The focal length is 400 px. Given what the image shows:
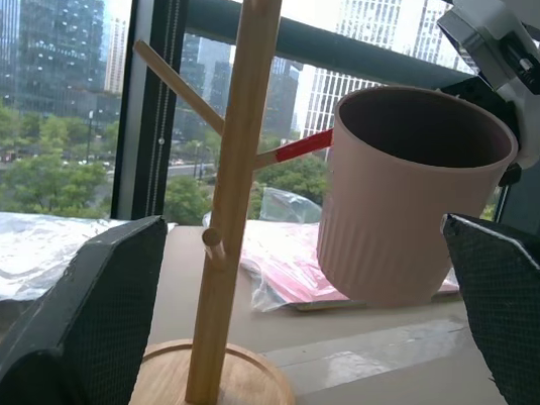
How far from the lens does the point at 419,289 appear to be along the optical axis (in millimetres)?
203

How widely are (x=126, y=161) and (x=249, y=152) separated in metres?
0.66

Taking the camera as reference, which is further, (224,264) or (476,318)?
(224,264)

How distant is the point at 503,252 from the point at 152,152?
78.6cm

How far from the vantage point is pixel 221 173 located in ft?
0.76

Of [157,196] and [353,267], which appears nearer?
[353,267]

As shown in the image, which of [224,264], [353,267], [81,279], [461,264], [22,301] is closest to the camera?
[81,279]

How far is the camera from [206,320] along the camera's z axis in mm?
268

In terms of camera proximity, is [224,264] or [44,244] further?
[44,244]

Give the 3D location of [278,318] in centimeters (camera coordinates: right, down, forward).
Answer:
(0.9, 12.7, 43.3)

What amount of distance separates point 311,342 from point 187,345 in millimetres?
130

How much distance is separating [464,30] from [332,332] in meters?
0.32

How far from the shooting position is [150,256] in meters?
0.09

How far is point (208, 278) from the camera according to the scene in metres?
0.25

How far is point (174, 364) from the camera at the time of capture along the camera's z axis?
309 mm

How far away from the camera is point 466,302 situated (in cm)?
8.7

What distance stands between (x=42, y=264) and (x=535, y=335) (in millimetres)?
410

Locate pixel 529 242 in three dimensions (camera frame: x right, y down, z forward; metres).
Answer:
(0.047, 0.007, 0.072)

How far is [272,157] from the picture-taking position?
0.23 metres

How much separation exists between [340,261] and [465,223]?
0.13 meters

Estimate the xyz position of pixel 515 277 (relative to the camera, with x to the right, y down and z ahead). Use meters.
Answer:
(0.044, 0.014, 0.071)

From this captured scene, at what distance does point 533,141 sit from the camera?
0.23 m

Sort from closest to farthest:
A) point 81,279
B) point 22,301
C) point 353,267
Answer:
point 81,279 < point 353,267 < point 22,301
